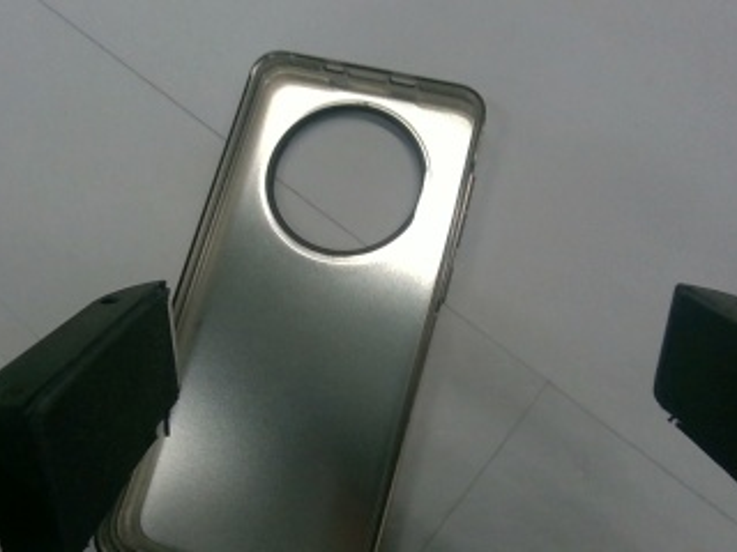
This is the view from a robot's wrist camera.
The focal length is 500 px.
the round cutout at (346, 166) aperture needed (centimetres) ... 5.1
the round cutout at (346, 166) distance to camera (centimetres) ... 16.9
